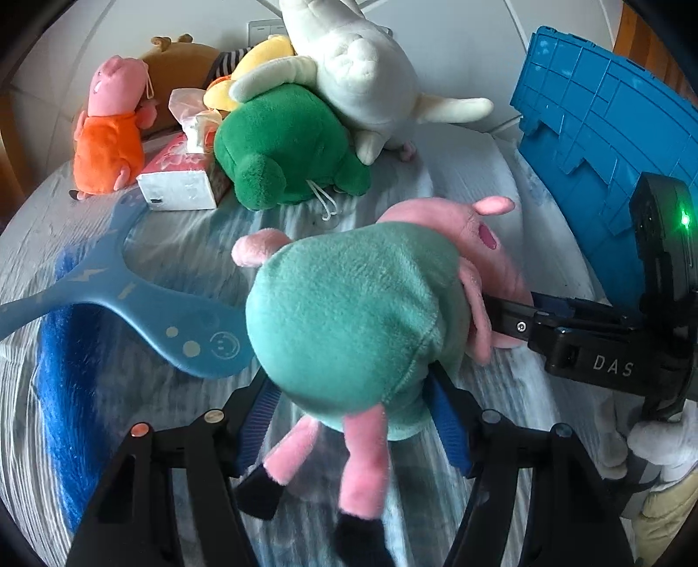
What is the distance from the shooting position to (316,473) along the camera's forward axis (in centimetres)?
11.9

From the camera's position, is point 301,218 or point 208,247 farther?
point 301,218

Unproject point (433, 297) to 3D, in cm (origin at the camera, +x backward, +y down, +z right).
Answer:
(-9.8, 0.1, 3.2)

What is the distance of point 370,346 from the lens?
0.293 ft

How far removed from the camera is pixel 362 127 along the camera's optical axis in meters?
0.211

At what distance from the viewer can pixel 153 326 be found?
0.411ft

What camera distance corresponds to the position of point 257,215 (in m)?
0.216

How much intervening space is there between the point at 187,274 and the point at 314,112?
157mm

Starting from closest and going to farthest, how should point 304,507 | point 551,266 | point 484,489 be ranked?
point 484,489
point 304,507
point 551,266

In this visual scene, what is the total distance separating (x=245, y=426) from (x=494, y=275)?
145 mm

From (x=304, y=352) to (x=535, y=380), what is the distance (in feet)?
0.599

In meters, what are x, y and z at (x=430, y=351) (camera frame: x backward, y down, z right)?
(-0.096, 0.021, 0.031)

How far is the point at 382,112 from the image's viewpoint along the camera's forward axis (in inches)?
7.05

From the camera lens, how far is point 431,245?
11.1 centimetres

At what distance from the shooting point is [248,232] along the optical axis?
0.670 feet

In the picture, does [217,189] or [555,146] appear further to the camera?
[555,146]

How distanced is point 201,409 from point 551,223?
1.421ft

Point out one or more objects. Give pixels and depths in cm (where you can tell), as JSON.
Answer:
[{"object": "green plush", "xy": [284, 144], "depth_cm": 16.7}, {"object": "orange-shirted pig", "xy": [109, 131]}, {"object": "white plush", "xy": [362, 74], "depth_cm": 12.4}, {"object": "tissue box", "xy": [183, 179], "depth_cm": 18.1}, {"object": "blue boomerang-shaped toy", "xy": [131, 297], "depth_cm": 12.8}, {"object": "blue crate", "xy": [607, 131]}]
